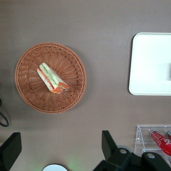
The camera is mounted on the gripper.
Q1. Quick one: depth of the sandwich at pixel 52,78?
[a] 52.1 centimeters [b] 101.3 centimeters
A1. a

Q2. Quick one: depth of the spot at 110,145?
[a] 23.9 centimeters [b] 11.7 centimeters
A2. b

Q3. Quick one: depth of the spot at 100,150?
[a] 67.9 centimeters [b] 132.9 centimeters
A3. a

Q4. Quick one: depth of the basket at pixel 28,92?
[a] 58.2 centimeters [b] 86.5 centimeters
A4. a

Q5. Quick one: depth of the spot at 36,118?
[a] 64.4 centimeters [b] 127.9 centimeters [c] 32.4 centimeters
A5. a

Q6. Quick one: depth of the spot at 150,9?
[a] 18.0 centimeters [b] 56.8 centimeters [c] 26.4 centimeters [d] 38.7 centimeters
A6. b

